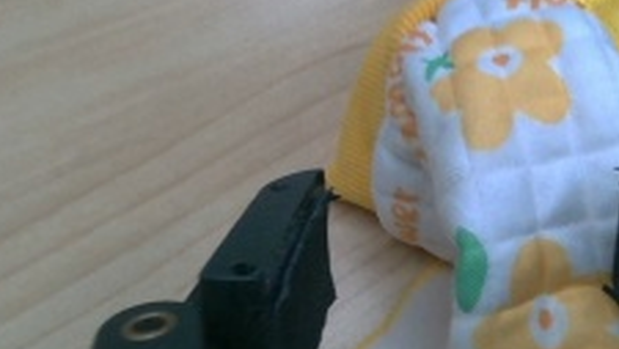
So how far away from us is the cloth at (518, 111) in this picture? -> Roughly 109 mm
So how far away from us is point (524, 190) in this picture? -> Roughly 105 mm
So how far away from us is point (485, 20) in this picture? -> Roughly 117 mm
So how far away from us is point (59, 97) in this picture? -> Roughly 191 mm
